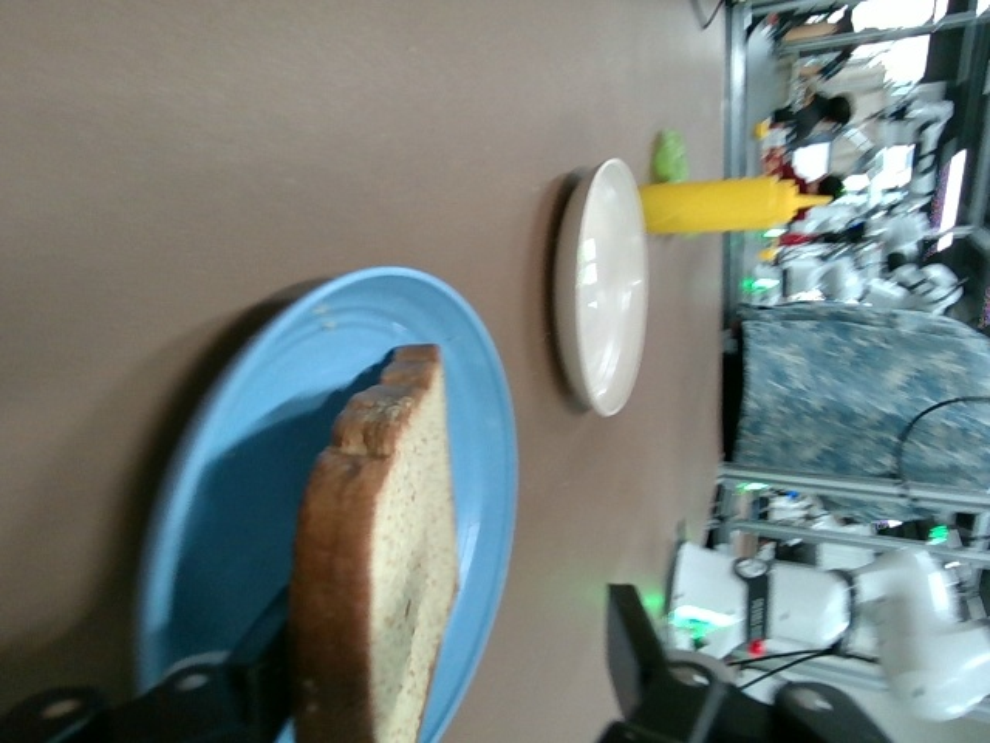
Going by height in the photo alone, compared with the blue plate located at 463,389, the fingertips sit lower.
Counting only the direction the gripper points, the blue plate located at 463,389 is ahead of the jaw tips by 12.4 cm.
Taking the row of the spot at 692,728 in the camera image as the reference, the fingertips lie above it.
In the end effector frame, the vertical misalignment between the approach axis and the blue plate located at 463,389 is 4.6 cm up.
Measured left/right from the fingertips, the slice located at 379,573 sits 1.7 cm to the left.
